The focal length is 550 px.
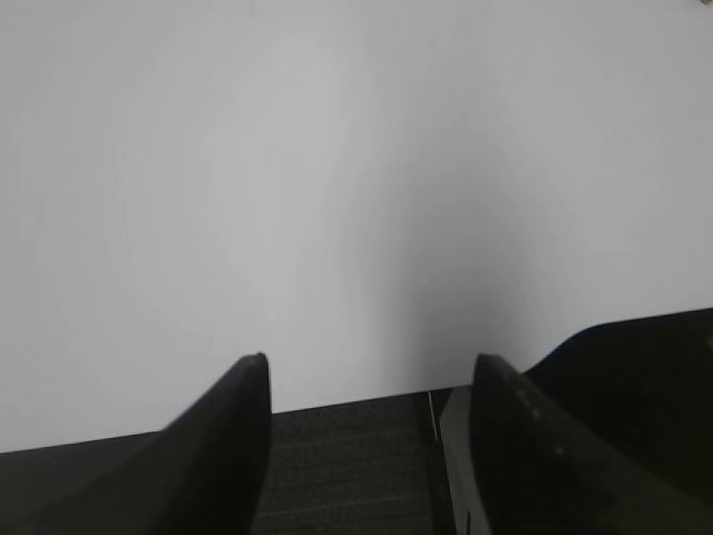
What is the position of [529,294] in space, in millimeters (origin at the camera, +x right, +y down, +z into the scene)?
(98, 26, 309)

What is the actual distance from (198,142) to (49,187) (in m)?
0.09

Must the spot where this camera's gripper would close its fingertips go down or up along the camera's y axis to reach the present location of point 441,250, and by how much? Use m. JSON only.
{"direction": "up", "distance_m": 0.034}

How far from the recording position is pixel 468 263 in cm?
31.0

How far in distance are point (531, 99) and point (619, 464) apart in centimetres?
25.6

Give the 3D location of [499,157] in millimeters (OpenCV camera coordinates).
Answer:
(79, -50, 304)

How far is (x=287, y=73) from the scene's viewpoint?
0.31 meters

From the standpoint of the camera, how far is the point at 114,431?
0.33 metres

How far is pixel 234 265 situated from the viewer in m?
0.32

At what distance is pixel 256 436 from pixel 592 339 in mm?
253

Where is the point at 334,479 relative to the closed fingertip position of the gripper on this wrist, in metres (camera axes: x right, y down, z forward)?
(-0.045, 0.419, 0.963)

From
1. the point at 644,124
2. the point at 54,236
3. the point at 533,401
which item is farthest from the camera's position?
the point at 54,236

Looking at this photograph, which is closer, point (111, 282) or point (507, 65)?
point (507, 65)

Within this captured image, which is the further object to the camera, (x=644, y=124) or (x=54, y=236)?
(x=54, y=236)

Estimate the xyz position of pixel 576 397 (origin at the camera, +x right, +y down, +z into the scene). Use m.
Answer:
(0.123, 0.084, 0.310)

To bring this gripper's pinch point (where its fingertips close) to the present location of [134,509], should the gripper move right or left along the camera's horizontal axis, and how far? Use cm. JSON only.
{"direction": "left", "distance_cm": 2.9}

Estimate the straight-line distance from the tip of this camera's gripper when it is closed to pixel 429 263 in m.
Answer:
0.20

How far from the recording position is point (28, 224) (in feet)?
1.05

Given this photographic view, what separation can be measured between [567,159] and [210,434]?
269 mm

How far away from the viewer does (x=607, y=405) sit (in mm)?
308

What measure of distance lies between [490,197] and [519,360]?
9.4 cm

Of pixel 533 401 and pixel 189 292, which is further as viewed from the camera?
pixel 189 292

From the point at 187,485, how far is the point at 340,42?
27.3 centimetres

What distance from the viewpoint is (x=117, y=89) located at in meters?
0.31

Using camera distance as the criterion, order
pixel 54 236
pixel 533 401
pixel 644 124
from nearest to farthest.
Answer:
1. pixel 533 401
2. pixel 644 124
3. pixel 54 236

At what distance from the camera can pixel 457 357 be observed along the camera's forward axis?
0.32m

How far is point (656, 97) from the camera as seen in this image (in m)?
0.30
